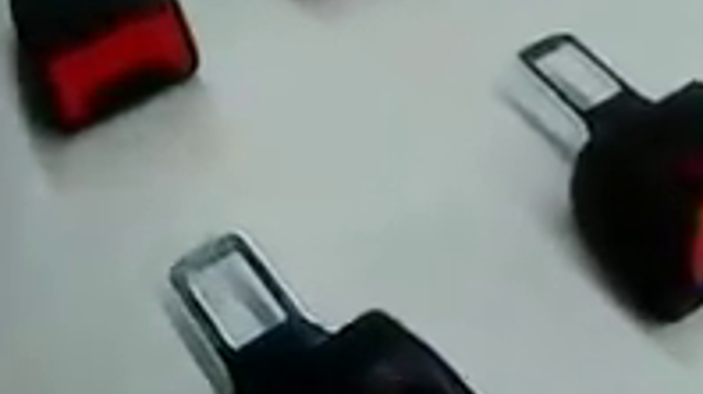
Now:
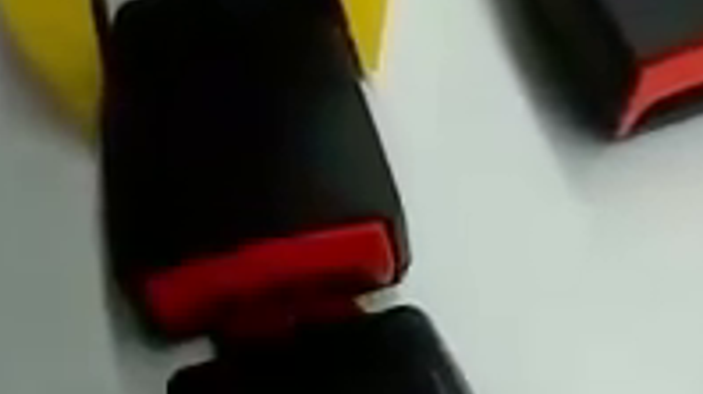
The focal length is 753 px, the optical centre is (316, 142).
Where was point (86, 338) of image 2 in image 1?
[29, 153]
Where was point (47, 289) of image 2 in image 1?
[0, 139]
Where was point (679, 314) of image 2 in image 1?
[387, 49]
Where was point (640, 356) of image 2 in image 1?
[366, 73]
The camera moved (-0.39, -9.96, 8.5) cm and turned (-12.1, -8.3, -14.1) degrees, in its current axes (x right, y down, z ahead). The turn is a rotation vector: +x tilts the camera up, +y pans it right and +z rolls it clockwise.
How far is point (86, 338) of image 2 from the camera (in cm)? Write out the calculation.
Same point in image 1: (29, 153)
Lens distortion: too large to triangulate
Depth by eye ≈ 13.9 cm
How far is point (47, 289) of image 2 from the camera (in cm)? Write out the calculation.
Same point in image 1: (0, 139)
Lens distortion: too large to triangulate
Depth by eye ≈ 14.5 cm
